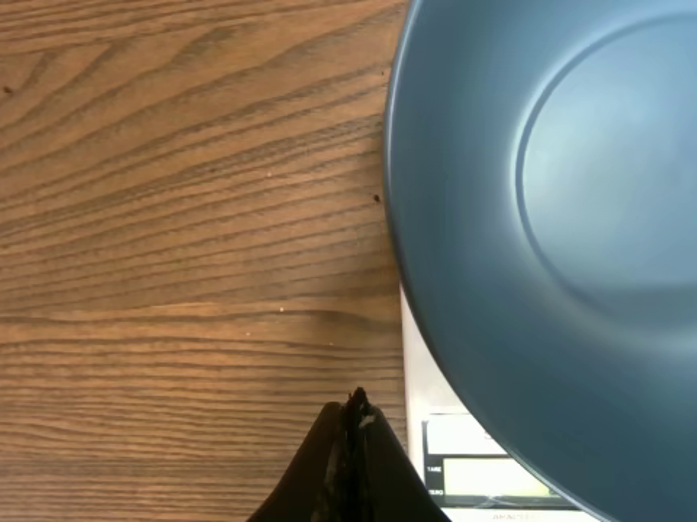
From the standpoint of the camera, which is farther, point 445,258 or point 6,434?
point 6,434

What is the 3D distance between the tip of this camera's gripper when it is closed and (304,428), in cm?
12.4

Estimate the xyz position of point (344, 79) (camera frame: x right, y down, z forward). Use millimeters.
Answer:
(-1, -75, 195)

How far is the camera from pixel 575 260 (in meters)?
0.156

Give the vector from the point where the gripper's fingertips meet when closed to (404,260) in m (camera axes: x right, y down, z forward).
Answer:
(0.013, -0.034, 0.028)

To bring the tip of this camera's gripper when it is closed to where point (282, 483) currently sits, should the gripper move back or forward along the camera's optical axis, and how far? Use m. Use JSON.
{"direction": "back", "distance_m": 0.032}

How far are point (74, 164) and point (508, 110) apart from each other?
190 millimetres

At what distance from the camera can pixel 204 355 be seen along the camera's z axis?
0.215 meters

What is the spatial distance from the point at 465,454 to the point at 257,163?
0.146m

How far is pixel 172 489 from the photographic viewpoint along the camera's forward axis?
224mm

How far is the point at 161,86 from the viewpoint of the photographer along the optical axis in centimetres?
20.9

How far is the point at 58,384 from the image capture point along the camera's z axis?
229 millimetres

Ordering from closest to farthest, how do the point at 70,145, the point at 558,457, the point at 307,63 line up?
the point at 558,457 → the point at 307,63 → the point at 70,145

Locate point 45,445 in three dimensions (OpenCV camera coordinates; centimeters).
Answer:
(-15.0, 9.2, 23.5)

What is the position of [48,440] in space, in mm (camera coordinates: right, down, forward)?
(-148, 89, 234)

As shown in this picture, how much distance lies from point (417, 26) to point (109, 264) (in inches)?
7.01

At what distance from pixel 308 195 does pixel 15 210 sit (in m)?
0.143

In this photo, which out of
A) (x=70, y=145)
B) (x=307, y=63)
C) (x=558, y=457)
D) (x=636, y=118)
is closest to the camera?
(x=558, y=457)

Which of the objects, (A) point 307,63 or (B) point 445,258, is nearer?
(B) point 445,258

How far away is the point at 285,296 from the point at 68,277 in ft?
0.346

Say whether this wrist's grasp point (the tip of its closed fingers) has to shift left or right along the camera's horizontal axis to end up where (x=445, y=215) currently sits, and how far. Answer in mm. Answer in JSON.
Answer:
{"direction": "right", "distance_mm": 27}

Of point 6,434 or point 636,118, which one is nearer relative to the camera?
point 636,118

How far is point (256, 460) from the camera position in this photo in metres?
0.216

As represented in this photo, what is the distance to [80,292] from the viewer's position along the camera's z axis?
223 mm

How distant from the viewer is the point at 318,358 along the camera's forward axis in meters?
0.207

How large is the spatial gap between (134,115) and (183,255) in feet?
0.218

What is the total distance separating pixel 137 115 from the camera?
0.211 metres
